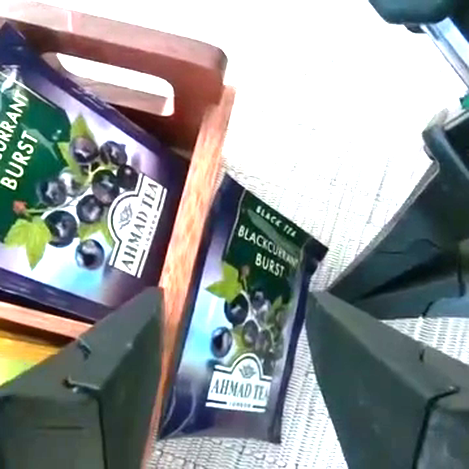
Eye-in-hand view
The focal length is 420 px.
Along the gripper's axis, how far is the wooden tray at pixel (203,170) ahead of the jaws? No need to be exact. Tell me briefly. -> About 1 inch, forward only.
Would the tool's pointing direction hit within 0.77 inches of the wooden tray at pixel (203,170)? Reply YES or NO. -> NO.
